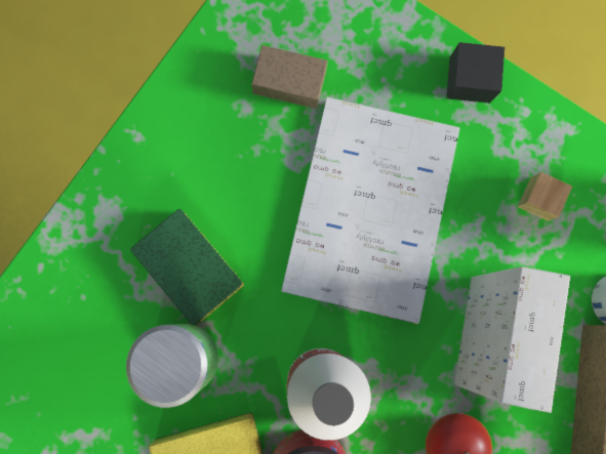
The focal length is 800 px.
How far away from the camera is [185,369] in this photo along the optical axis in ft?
2.13

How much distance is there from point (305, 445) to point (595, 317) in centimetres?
32.0

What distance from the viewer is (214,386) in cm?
76.9

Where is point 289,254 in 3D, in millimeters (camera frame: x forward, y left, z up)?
(785, 13, -27)

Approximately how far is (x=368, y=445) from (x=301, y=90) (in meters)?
0.34

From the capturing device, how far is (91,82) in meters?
1.49

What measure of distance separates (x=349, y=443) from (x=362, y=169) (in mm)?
262

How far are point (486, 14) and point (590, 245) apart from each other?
84.8 cm

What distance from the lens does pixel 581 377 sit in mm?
767

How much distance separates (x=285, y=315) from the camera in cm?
77.8

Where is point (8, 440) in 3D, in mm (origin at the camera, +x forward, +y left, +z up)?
(759, 278, -201)

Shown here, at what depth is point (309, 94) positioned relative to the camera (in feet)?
2.52

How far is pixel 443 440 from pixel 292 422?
0.14m

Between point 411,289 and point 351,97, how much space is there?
0.20 meters

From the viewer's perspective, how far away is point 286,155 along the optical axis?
31.33 inches

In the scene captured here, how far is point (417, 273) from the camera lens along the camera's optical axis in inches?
30.40

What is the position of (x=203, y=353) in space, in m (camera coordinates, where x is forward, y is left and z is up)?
(0.655, 0.081, -0.103)

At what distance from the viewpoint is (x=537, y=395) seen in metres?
0.61
